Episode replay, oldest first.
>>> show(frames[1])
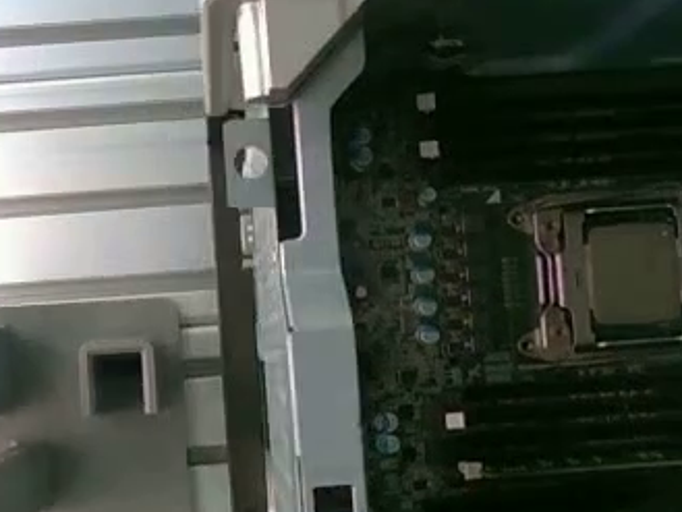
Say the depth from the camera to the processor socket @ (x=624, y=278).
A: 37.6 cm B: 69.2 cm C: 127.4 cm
A
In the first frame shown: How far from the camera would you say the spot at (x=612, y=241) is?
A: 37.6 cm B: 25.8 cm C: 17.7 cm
A
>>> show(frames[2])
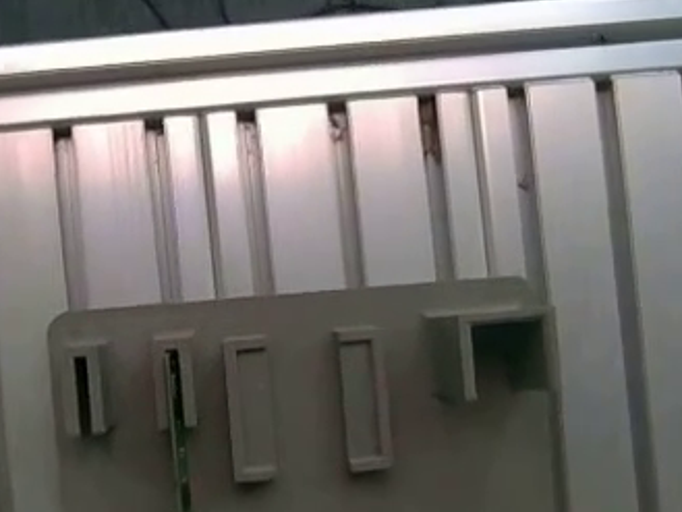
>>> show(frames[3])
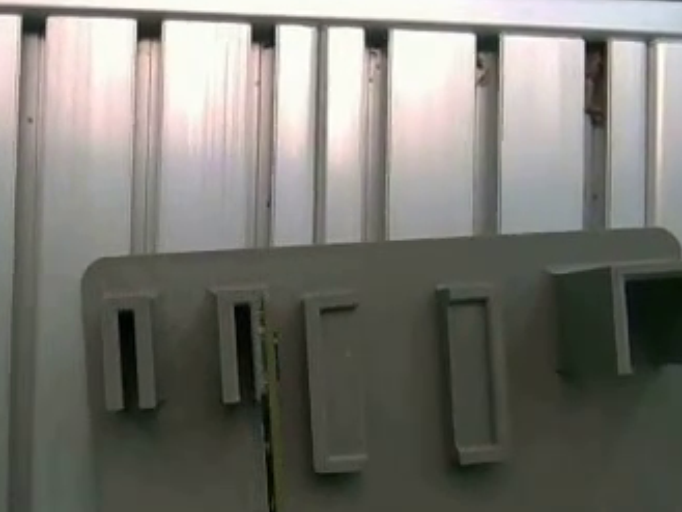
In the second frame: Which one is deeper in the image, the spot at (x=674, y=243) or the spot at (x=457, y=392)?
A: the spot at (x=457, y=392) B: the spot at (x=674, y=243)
B
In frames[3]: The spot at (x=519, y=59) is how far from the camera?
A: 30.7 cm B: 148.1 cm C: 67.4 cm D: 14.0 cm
A
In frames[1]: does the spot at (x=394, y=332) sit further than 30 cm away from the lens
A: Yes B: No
A
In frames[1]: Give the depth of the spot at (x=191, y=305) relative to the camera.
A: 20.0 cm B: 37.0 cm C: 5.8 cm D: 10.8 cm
B
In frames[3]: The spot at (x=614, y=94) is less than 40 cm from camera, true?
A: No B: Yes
B
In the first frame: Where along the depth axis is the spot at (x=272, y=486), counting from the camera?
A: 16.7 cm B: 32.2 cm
B
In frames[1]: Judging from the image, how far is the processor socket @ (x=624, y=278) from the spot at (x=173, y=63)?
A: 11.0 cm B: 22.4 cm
B
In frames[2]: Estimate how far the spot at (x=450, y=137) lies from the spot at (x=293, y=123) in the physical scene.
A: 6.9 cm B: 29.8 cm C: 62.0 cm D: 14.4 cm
A
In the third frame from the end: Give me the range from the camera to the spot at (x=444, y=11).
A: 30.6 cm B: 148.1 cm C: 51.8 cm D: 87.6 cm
A
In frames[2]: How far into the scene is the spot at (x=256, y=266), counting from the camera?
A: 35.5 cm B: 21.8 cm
A
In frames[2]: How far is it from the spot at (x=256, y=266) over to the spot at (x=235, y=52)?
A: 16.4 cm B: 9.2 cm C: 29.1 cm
B
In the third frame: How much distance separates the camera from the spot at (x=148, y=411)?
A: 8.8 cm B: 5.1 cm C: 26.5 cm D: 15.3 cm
C
